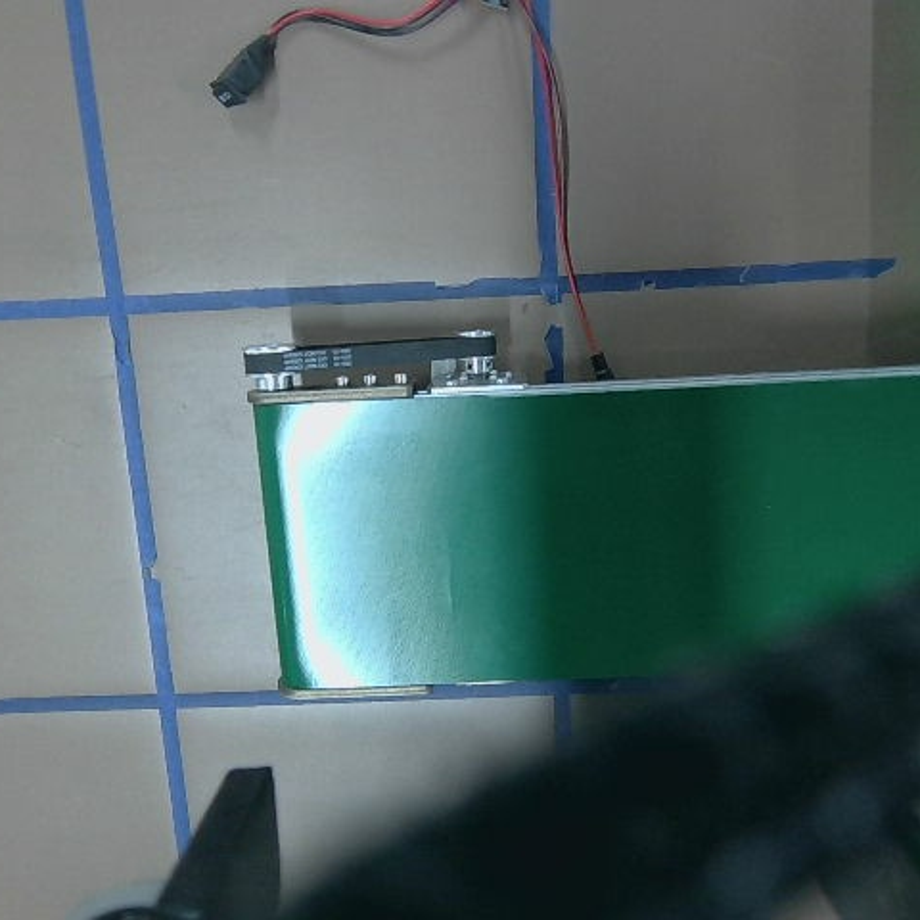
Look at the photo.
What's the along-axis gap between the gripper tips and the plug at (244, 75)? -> ~31.1 cm
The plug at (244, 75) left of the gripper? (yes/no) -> yes
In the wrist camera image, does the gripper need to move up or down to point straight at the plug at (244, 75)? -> up
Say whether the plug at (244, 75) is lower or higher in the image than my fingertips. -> higher
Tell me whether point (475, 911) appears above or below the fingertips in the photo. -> below
